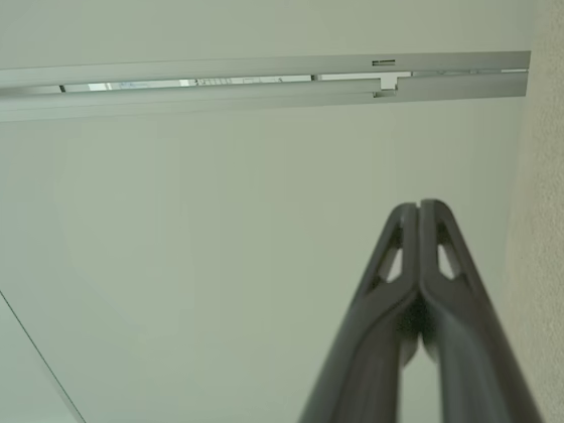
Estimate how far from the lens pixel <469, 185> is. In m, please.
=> Roughly 0.802 m.
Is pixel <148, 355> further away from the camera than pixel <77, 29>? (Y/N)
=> Y
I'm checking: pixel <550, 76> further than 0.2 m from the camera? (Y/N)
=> Y
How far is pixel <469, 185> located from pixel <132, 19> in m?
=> I get 0.570 m.
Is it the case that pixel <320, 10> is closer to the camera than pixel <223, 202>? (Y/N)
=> Y
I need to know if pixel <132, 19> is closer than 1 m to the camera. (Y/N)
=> Y
